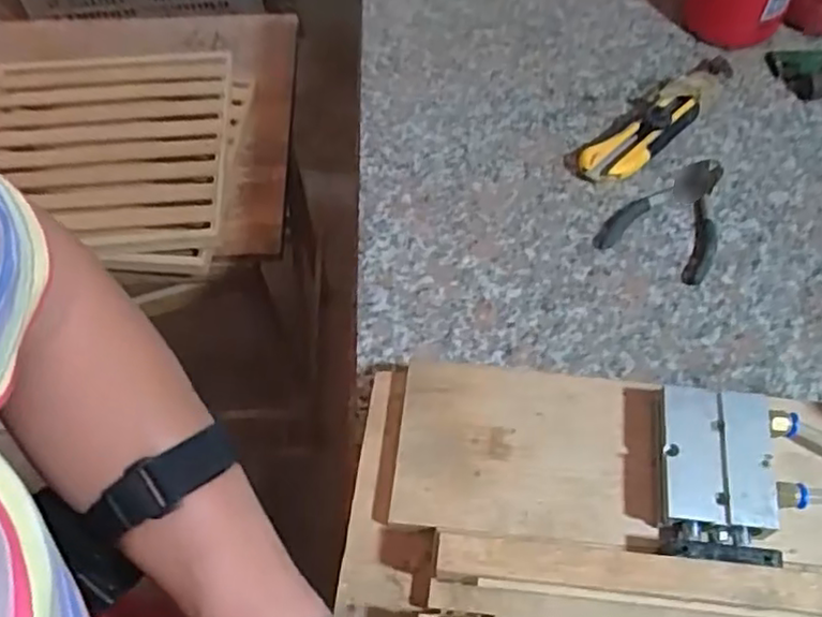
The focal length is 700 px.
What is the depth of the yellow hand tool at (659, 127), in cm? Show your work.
Edges: (583, 179), (727, 60)
Physical span across the view ≈ 15.9 cm
Apparent span = √((727 − 583)² + (179 − 60)²) = 187 px
Distance from the camera = focal length × physical span ÷ apparent span = 700 × 15.9 ÷ 187 = 59.5 cm
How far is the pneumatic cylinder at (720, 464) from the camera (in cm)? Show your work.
Edges: (720, 391), (720, 561)
Physical span across the view ≈ 9.9 cm
Apparent span = 561 − 391 = 170 px
Distance from the camera = focal length × physical span ÷ apparent span = 700 × 9.9 ÷ 170 = 40.8 cm
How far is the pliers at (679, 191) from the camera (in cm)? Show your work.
Edges: (593, 239), (717, 239)
Physical span across the view ≈ 10.0 cm
Apparent span = 717 − 593 = 124 px
Distance from the camera = focal length × physical span ÷ apparent span = 700 × 10.0 ÷ 124 = 56.5 cm
